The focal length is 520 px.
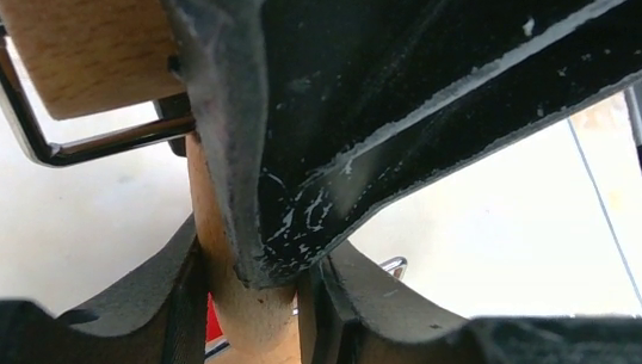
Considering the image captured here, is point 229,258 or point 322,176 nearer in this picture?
point 322,176

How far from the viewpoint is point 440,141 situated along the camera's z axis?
80 millimetres

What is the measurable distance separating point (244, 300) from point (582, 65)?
0.270ft

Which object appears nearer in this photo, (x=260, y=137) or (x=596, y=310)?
(x=260, y=137)

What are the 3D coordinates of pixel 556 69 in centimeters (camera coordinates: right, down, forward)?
(3.1, -1.5, 7.1)

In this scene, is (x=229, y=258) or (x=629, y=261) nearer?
(x=229, y=258)

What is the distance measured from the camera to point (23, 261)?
226 millimetres

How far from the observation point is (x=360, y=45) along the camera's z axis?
0.058 meters

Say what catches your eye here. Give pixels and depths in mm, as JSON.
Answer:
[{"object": "wooden handle", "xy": [241, 309], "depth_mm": 122}]

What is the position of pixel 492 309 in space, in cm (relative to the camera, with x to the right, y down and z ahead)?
(8.7, 6.5, 28.2)

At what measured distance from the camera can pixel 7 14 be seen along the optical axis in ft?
0.186

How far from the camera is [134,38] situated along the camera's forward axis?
6.0 cm

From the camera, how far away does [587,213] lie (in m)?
0.316

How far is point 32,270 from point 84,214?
3.4 centimetres

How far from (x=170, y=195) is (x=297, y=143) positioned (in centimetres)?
20.1

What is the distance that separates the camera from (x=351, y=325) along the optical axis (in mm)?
76

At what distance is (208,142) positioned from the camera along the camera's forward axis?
6.7cm

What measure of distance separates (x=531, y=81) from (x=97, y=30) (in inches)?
2.27
